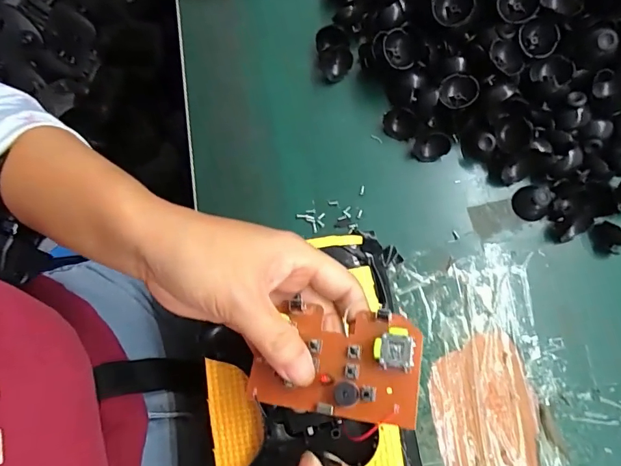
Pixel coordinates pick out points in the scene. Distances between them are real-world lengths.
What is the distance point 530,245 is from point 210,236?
23.5 centimetres

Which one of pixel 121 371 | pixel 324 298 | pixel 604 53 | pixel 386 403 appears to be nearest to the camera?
pixel 386 403

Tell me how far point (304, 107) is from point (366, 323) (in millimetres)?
199

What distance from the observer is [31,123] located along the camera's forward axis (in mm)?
268

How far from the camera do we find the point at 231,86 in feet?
1.211

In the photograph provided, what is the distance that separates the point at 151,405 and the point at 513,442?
284 mm

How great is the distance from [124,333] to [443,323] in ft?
0.946

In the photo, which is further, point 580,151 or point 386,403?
point 580,151

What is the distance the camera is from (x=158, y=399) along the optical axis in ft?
1.233

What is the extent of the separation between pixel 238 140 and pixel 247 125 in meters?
0.015

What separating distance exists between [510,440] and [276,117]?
11.79 inches

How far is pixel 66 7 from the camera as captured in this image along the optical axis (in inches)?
34.13

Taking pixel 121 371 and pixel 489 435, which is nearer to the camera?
pixel 489 435

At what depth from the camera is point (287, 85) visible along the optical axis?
36.0cm

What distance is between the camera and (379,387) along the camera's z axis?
22.2 cm

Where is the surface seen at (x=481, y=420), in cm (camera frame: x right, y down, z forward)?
(11.8, 12.9, 29.2)

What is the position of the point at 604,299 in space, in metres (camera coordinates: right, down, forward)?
(0.215, 0.049, 0.305)

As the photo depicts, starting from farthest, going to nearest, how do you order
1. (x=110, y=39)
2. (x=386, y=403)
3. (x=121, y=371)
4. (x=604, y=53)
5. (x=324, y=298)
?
1. (x=110, y=39)
2. (x=121, y=371)
3. (x=604, y=53)
4. (x=324, y=298)
5. (x=386, y=403)

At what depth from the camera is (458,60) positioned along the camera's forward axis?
317mm

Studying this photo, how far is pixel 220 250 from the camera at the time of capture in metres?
0.214

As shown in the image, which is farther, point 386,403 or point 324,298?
point 324,298

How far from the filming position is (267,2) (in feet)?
1.193

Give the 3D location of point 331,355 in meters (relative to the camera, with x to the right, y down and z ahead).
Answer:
(0.012, 0.067, 0.235)
